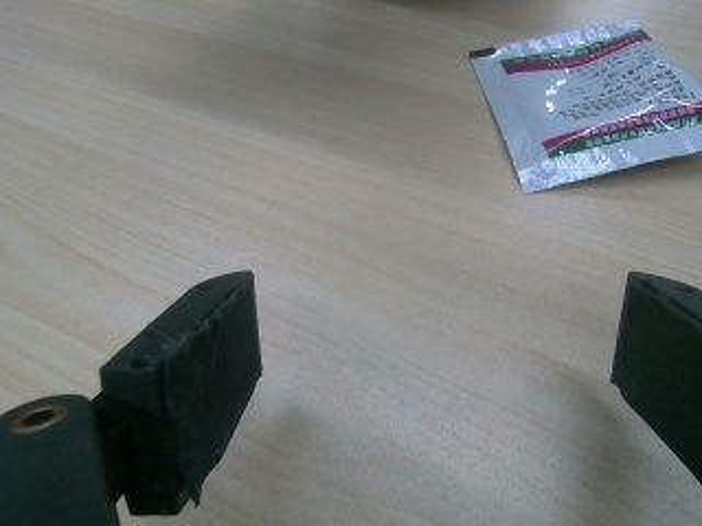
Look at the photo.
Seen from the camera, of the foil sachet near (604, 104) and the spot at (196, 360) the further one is the foil sachet near (604, 104).
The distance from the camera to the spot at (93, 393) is 11.9 cm.
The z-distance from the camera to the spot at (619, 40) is 17.5 cm.
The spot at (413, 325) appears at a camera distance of 12.1 cm.
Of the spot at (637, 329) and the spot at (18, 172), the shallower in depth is the spot at (637, 329).
